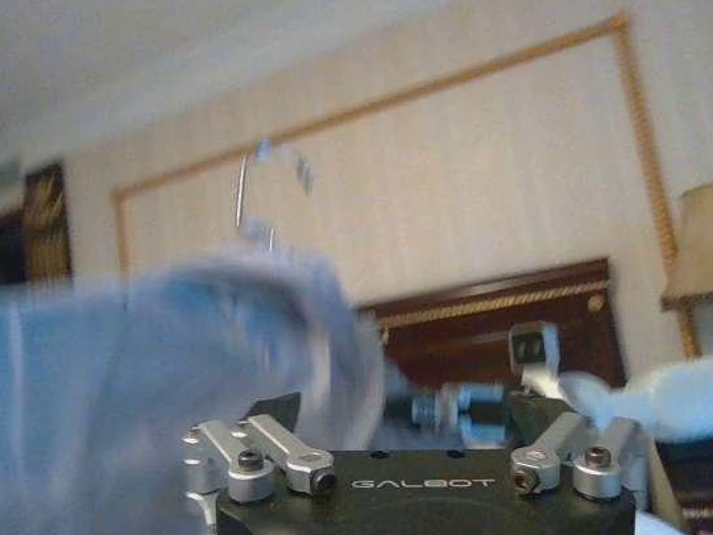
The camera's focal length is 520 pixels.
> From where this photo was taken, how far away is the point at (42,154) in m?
about 2.94 metres
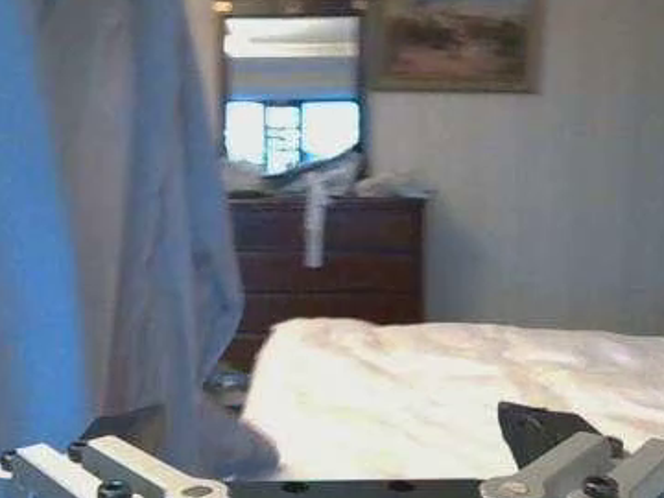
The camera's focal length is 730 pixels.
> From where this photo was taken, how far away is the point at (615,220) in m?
about 3.67 metres
